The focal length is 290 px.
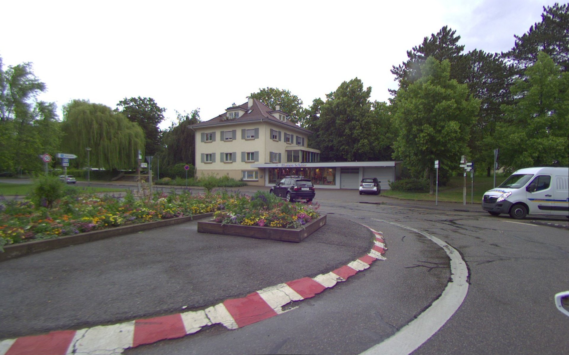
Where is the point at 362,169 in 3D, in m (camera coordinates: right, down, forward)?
(8.96, -1.11, 34.38)

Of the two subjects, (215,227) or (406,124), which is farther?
(406,124)

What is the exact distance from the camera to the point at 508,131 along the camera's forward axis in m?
22.2

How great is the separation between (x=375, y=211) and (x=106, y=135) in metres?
57.5

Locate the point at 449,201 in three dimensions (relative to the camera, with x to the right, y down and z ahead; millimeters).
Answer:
(11558, 1489, 20760)

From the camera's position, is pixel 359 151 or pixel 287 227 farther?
pixel 359 151

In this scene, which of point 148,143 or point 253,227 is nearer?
point 253,227

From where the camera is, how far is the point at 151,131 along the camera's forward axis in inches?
2940

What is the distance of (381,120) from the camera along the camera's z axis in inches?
2111

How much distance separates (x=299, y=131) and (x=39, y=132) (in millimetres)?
36342

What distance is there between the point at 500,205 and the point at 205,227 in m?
13.8

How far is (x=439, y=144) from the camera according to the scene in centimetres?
2138

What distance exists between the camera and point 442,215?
12811mm

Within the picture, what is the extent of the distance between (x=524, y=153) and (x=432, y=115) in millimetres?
6609

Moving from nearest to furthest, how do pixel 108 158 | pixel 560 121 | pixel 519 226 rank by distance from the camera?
pixel 519 226
pixel 560 121
pixel 108 158

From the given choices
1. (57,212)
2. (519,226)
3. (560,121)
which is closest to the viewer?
(57,212)

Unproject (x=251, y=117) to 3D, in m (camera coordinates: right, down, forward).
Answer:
(-4.83, -8.37, 40.46)

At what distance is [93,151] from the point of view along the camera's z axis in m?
53.8

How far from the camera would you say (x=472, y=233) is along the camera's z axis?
8379 mm

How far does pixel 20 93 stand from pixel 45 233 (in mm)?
40832

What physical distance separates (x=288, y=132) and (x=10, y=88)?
35269 millimetres

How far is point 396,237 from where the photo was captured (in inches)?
294

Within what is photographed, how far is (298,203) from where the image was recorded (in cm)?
789
